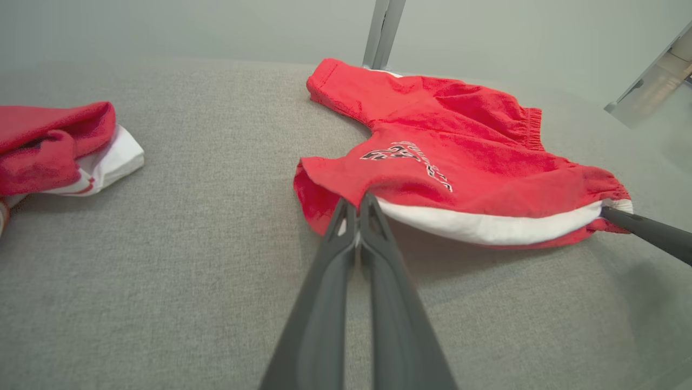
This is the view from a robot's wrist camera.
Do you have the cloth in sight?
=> Yes.
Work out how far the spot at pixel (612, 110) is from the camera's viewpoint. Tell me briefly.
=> Roughly 102.7 cm from the viewpoint.
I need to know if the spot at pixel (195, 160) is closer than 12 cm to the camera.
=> No.
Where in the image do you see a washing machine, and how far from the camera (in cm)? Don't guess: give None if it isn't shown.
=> None
